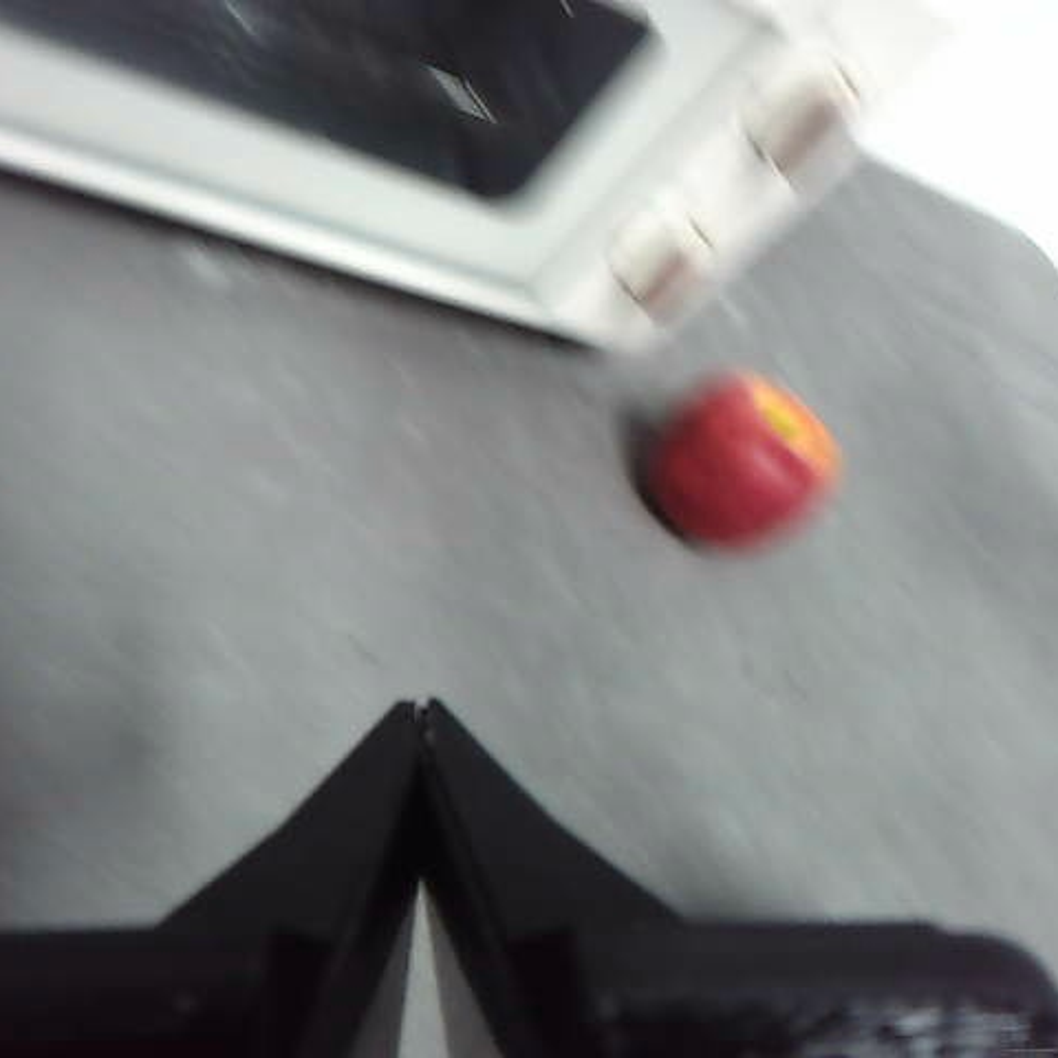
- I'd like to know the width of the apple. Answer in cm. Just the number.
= 7.4
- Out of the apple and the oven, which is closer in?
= oven
